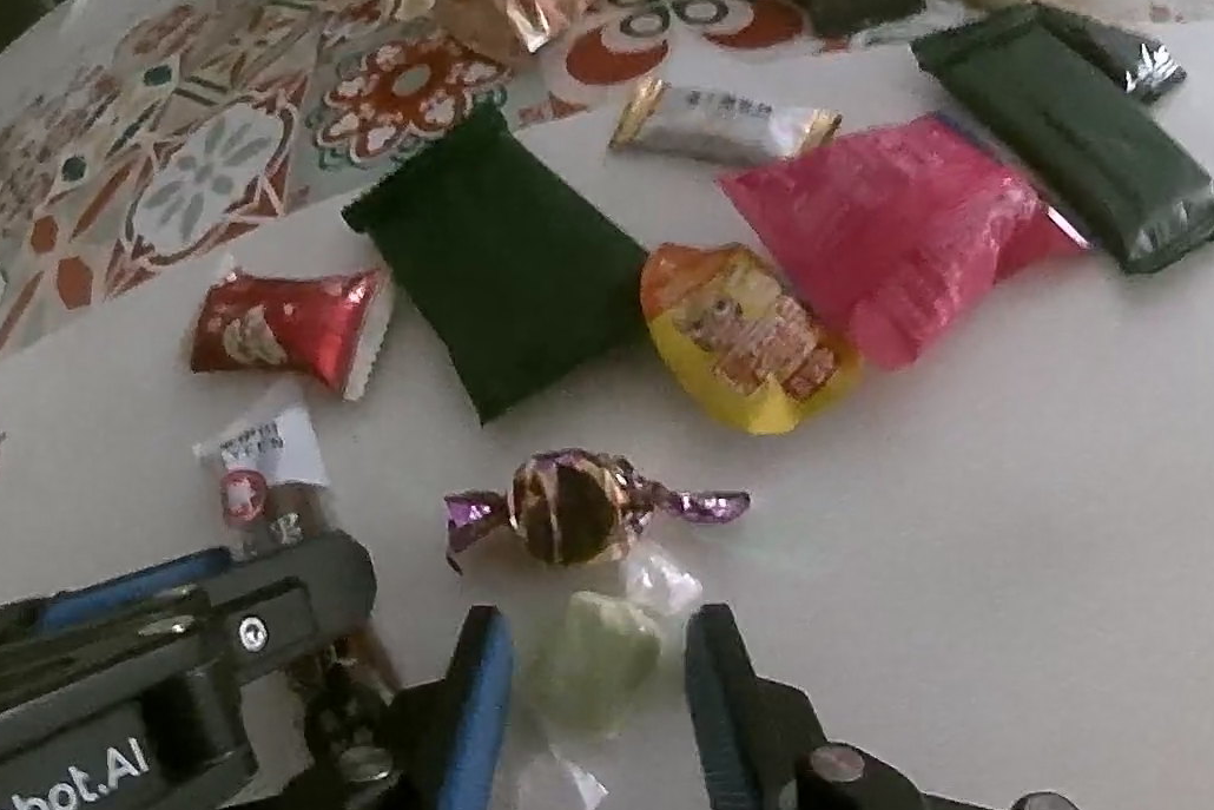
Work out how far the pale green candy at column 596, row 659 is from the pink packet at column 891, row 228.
About 97 millimeters apart.

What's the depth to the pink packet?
The pink packet sits about 128 millimeters away.

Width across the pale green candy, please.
My estimate is 18 millimeters.

